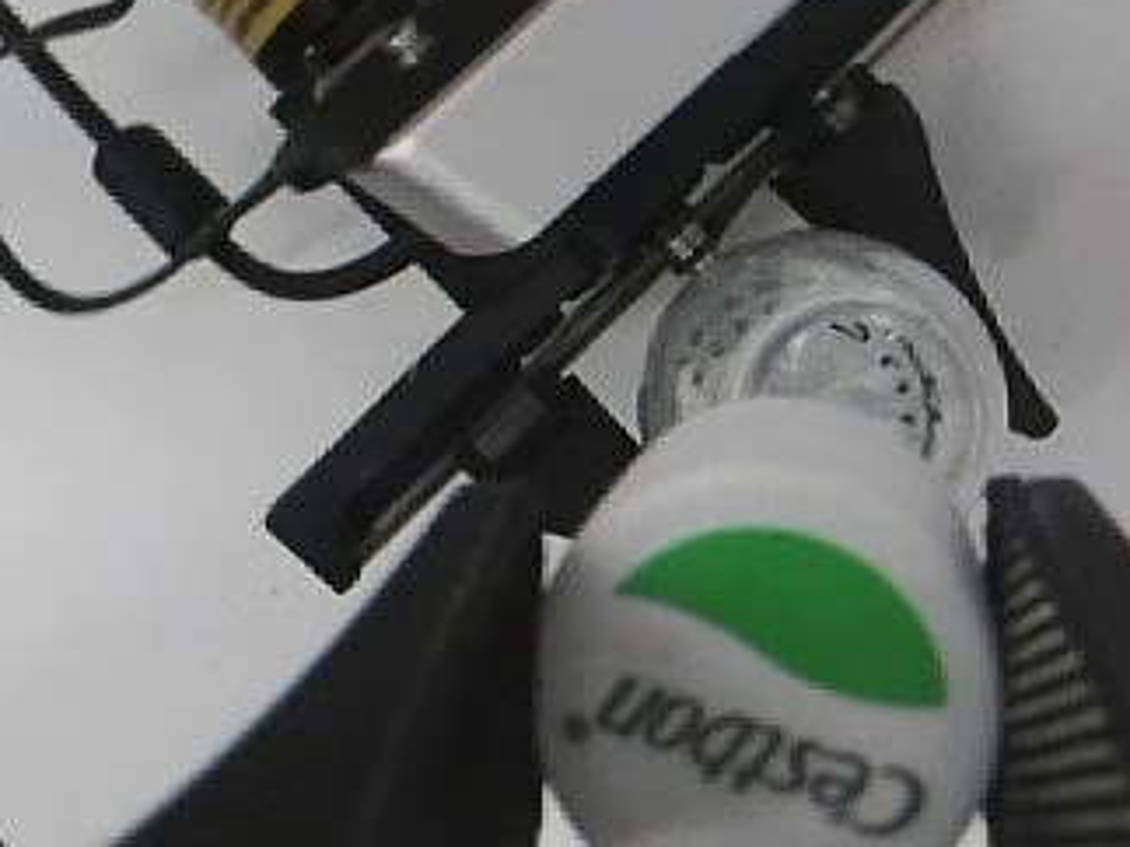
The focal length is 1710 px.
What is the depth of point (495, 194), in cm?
22.1
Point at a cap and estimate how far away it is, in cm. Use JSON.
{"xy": [764, 666], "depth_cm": 10.6}
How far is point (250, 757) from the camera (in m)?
0.08
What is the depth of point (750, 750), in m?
0.11
